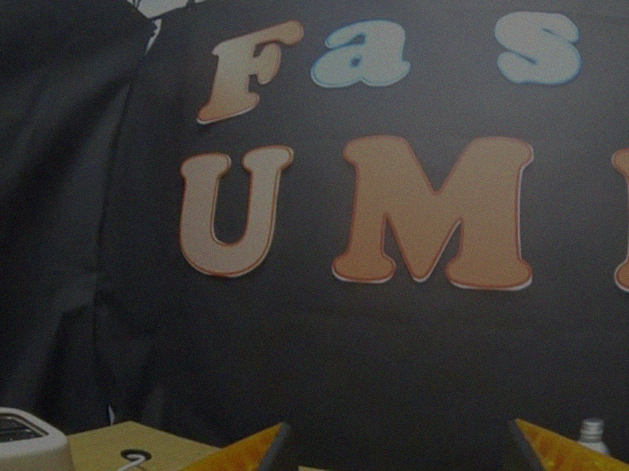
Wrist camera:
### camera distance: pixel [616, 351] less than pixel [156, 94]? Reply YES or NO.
YES

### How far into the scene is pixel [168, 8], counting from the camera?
Approx. 56 inches

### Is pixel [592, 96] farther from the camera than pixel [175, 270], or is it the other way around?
Pixel [175, 270]

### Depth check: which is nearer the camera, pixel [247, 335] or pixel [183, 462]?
Pixel [183, 462]

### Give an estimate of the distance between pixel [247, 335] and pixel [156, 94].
Approx. 34 inches

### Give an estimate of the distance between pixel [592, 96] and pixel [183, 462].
Approx. 44 inches

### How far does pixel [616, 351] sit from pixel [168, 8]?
Approx. 73 inches

